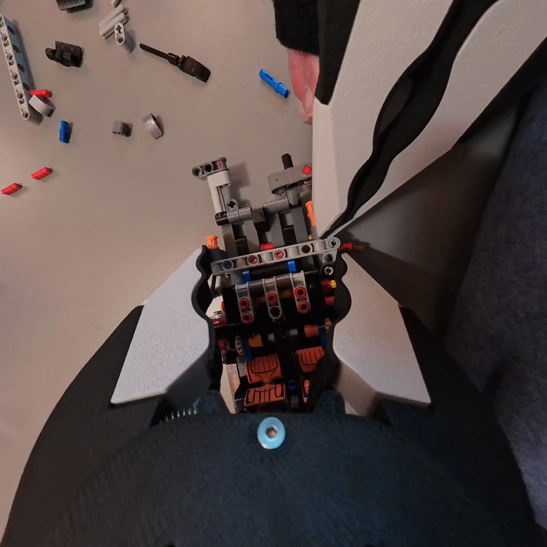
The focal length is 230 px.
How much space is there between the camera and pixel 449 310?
0.479ft

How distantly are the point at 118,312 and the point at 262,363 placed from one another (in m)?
0.127

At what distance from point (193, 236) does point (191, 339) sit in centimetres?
11.3

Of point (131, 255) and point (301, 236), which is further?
point (131, 255)

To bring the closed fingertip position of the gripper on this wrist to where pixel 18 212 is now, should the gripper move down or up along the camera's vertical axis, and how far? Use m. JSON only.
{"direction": "up", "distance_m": 0.036}

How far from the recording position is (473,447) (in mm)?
50

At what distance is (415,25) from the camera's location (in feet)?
0.212

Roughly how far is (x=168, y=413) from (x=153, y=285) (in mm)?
134

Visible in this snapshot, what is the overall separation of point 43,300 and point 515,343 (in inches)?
12.17

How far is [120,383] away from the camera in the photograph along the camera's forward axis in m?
0.062

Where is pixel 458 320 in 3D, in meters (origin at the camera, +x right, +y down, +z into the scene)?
(0.099, 0.025, 0.123)

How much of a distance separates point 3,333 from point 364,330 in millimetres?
293

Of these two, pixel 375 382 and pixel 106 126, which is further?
pixel 106 126

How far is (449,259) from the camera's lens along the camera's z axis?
0.145 metres

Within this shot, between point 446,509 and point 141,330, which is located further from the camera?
point 141,330

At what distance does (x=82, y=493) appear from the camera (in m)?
0.041

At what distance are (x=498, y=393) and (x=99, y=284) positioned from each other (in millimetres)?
257

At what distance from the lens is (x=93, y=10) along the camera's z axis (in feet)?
0.585

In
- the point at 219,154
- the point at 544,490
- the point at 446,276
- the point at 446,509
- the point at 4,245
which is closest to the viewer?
the point at 446,509

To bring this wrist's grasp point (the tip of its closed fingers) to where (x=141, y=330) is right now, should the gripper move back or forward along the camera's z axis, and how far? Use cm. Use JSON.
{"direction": "back", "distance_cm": 7.3}

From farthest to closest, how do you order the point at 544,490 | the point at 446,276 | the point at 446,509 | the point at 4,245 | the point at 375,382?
the point at 4,245 → the point at 446,276 → the point at 544,490 → the point at 375,382 → the point at 446,509

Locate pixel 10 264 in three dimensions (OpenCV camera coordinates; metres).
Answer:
(-0.224, -0.008, 0.196)

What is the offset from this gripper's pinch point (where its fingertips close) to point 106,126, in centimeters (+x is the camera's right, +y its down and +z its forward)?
(-13.1, -9.9, 2.8)

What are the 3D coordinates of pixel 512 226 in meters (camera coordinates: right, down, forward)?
(0.106, -0.021, 0.102)

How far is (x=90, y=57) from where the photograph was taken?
0.180m

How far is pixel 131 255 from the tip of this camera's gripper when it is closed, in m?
0.114

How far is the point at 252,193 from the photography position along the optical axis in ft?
0.537
